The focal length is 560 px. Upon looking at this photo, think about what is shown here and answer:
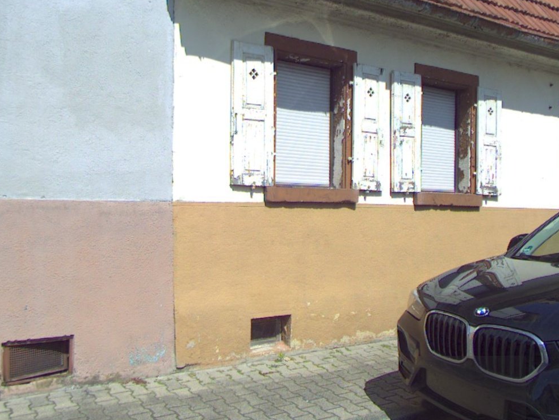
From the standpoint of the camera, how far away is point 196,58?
467 cm

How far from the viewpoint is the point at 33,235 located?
3939 millimetres

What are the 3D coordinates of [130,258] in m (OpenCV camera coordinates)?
(-1.18, 0.37, 4.36)

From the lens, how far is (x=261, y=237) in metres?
5.10

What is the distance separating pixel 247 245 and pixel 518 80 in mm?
4456

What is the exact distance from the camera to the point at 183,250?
462 centimetres

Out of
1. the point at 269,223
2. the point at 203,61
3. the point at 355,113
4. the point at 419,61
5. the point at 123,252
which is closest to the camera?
the point at 123,252

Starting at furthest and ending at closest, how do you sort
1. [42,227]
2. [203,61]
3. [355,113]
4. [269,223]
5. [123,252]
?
[355,113] → [269,223] → [203,61] → [123,252] → [42,227]

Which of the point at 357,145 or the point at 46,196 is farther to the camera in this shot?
the point at 357,145

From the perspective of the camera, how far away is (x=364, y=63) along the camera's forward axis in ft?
18.9

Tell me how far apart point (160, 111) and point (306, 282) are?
2084 millimetres

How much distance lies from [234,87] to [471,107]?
10.8 ft

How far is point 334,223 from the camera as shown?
557 centimetres

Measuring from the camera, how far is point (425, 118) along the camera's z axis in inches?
263

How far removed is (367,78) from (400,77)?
448 mm

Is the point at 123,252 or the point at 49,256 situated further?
the point at 123,252

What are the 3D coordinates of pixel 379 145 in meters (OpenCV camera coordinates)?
(1.04, -0.65, 5.94)

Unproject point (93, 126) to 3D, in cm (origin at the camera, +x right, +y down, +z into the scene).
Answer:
(-144, -62, 421)

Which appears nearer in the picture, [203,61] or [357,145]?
[203,61]

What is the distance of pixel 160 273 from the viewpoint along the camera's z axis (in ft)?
14.8

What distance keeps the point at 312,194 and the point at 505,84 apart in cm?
338

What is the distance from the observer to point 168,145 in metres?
4.56

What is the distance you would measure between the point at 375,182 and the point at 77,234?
10.2ft
